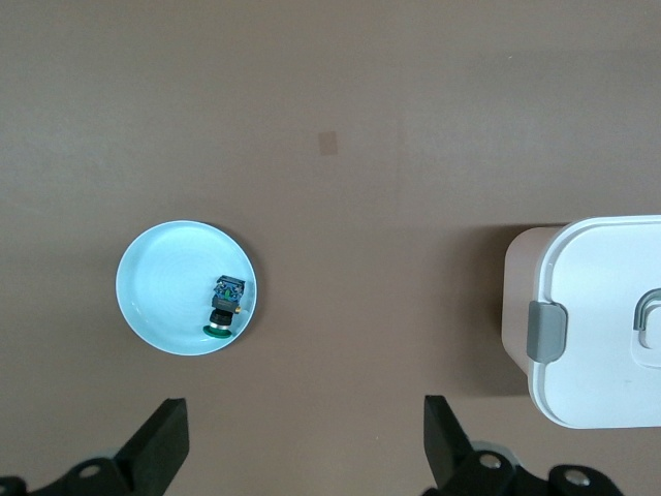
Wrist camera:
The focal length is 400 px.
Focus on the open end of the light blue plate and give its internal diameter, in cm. 17 cm
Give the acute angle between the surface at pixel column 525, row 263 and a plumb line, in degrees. 14°
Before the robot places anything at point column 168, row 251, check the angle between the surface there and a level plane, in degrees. 1°
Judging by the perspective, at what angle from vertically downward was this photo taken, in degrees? 8°
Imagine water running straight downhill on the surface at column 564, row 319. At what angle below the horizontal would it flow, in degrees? 7°
